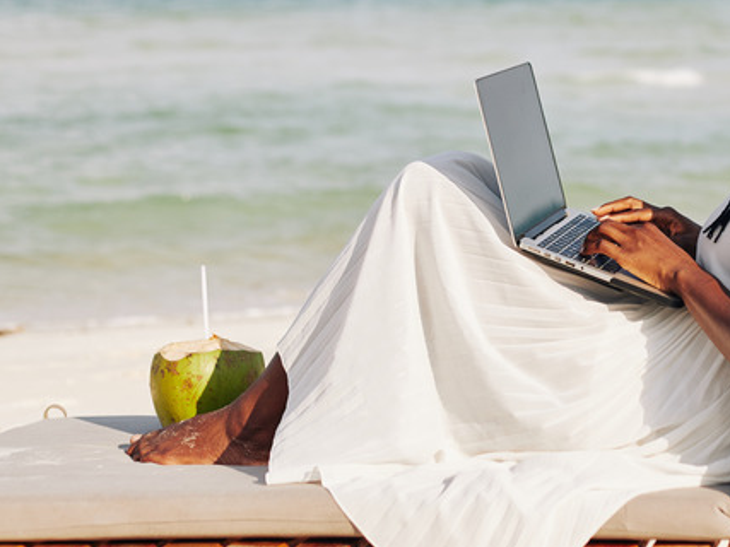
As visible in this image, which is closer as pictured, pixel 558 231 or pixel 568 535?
pixel 568 535

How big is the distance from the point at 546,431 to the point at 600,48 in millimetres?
20148

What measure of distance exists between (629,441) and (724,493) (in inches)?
11.0

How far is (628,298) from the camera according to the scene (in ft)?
9.05

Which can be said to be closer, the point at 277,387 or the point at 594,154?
the point at 277,387

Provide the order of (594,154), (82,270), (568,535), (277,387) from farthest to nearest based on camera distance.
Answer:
(594,154) → (82,270) → (277,387) → (568,535)

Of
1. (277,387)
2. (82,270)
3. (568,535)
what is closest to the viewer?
(568,535)

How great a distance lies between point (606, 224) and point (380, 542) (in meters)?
0.82

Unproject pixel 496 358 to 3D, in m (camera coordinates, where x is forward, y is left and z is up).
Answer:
(2.59, -0.27, -0.17)

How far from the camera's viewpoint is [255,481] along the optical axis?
2.53 m

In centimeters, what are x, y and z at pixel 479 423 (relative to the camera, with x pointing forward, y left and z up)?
(262, -24, -31)

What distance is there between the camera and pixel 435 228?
8.57ft

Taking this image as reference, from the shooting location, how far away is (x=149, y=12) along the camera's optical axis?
2589cm

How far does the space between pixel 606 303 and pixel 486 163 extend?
455mm

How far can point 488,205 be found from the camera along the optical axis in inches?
108

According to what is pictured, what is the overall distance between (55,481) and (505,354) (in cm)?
95

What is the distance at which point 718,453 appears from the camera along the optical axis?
8.30 ft

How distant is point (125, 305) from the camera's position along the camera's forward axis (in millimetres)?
8043

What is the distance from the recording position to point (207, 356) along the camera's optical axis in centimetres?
308

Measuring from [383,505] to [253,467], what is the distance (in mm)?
408

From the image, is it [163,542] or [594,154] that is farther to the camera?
[594,154]

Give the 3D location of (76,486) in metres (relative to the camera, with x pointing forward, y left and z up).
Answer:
(2.54, 0.57, -0.42)

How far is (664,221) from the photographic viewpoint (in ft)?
9.75
